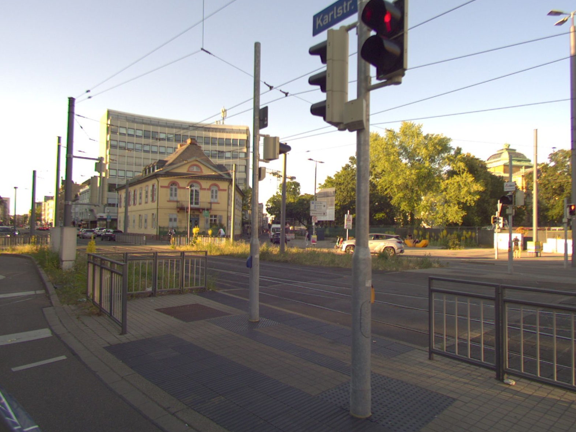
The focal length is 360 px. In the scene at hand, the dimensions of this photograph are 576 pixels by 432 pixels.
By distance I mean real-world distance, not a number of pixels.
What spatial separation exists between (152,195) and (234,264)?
132 ft

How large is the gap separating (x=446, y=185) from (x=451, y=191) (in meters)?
1.82

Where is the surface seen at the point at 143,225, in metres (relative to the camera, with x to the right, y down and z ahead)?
(-22.31, 1.42, 56.26)

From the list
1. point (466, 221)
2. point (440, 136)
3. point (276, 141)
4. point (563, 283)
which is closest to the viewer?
point (276, 141)

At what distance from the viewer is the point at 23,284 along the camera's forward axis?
393 inches

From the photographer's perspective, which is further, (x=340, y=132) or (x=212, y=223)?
(x=212, y=223)

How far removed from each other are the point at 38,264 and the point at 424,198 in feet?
218

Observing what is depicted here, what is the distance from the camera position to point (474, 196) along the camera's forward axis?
69.4 m

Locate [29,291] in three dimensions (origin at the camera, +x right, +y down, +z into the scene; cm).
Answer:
(-623, 177, 881)

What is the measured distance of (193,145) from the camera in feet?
189

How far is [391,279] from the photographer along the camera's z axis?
12437 mm

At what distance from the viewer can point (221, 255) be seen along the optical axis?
2149 cm

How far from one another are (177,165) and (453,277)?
154 feet

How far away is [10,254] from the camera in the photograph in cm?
1984

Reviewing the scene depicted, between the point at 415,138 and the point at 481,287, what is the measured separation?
56668 mm

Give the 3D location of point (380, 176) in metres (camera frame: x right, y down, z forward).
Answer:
(17.98, -7.46, 70.82)

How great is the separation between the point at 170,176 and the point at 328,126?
50.5 metres

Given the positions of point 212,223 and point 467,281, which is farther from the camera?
point 212,223

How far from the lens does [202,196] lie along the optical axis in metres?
52.3

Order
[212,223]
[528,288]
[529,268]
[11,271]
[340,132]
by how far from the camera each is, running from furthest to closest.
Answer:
[212,223], [529,268], [11,271], [528,288], [340,132]

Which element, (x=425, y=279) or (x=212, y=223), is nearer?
(x=425, y=279)

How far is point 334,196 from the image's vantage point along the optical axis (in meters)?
68.1

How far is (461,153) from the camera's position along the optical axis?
71.3m
